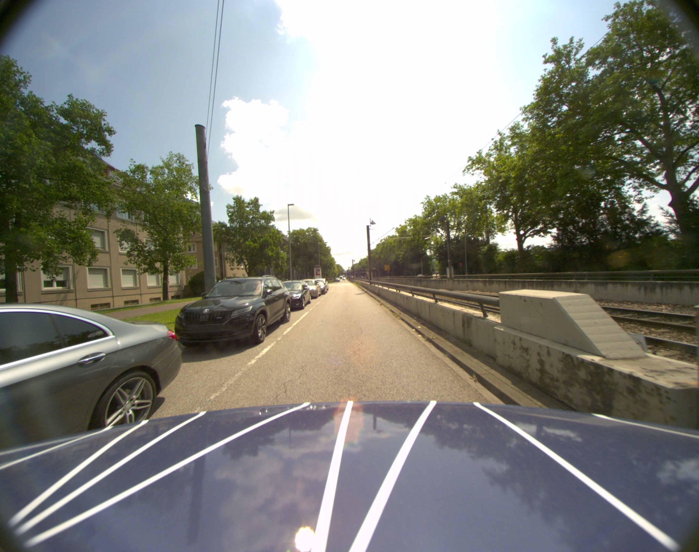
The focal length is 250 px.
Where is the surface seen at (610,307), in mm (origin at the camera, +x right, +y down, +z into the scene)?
(10938, 1191, 10356)

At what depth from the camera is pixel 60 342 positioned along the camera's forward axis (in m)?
2.07

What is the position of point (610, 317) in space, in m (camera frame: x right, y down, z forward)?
(9.01, 1.33, 8.53)

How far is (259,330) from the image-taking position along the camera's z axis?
591 cm

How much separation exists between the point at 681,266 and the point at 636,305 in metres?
12.2

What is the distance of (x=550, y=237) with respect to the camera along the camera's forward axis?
28164 mm

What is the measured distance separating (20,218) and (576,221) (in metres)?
39.0

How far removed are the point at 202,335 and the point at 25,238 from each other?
45.3 feet

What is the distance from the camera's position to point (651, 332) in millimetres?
6173

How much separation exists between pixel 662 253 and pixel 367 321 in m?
22.5

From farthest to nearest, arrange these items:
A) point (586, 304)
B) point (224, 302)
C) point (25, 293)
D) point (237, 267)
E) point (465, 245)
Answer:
point (237, 267) > point (465, 245) > point (25, 293) > point (586, 304) > point (224, 302)

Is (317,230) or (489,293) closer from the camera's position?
(489,293)

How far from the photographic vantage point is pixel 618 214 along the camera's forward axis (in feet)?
69.0

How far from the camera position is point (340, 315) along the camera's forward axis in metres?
10.5

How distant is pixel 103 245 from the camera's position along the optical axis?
23.6 m

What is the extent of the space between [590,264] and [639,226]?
4.02m

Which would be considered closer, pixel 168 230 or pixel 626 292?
pixel 626 292

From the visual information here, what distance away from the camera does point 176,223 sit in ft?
71.0

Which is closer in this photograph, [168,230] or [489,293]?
[489,293]

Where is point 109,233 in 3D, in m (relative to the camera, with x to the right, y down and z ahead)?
(-23.63, -4.43, 23.98)

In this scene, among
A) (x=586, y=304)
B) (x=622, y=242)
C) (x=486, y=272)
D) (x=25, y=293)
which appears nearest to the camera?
(x=586, y=304)

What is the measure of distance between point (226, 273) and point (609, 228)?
167 ft

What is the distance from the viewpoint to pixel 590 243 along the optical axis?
21.8 metres
